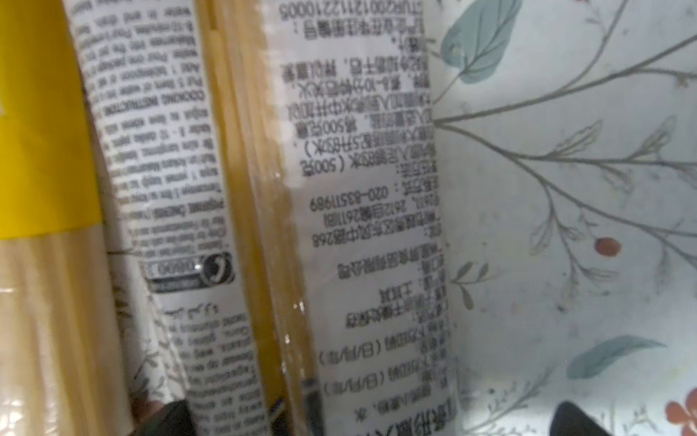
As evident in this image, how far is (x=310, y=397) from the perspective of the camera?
9.0cm

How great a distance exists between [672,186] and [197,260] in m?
0.135

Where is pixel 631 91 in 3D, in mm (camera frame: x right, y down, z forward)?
(83, -35, 100)

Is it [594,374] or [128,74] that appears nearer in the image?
[128,74]

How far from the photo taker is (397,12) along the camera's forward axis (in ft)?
0.283

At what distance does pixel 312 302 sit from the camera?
0.088m

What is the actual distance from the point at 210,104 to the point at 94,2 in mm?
33

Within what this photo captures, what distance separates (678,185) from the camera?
4.05 inches

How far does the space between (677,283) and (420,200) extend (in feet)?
0.293

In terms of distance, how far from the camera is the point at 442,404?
97mm

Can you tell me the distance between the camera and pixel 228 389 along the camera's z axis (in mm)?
90

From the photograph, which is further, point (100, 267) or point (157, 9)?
point (100, 267)

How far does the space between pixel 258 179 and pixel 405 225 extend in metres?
0.037

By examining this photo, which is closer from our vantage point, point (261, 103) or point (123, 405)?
point (261, 103)

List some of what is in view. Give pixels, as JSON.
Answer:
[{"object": "clear pasta bag", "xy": [366, 181]}]

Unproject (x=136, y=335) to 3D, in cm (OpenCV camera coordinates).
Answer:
(-6.6, 3.5, 12.0)

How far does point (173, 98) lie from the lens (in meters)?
0.082

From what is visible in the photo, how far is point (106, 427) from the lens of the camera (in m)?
0.106
